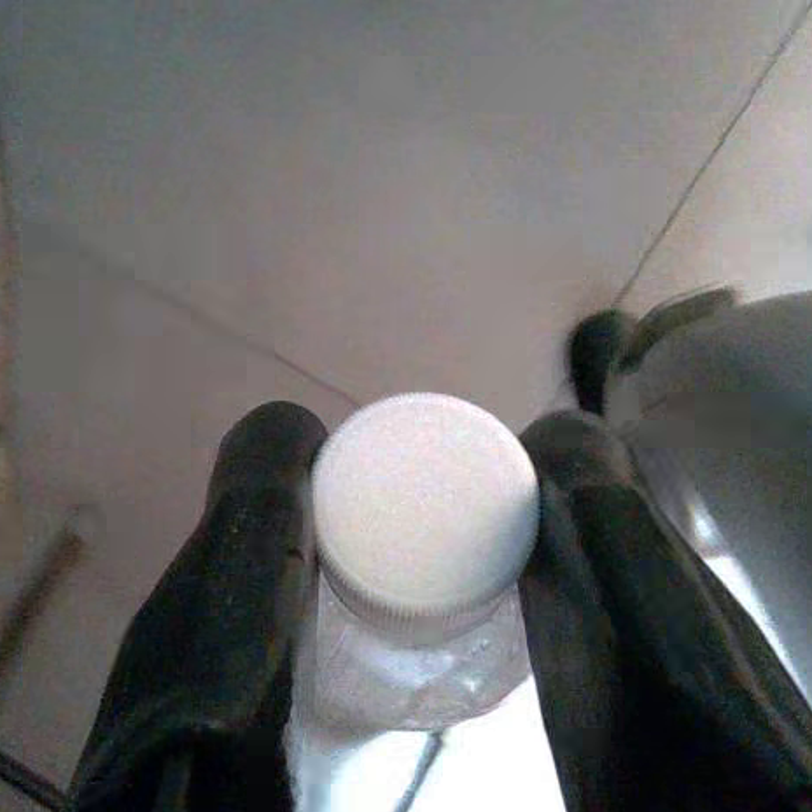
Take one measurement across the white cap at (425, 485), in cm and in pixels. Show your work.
True size ~ 3.0 cm
Edge pixels: (425, 394), (425, 639)
Size in pixels = 639 - 394 = 245 px
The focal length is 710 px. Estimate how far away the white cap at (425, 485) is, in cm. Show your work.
Depth = focal length * true size / size in pixels = 710 * 3.0 / 245 = 8.7 cm
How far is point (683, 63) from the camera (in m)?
0.532
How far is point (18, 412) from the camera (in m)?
0.690
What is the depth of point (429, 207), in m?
0.570
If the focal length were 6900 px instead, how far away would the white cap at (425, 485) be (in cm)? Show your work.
Depth = focal length * true size / size in pixels = 6900 * 3.0 / 245 = 84.5 cm
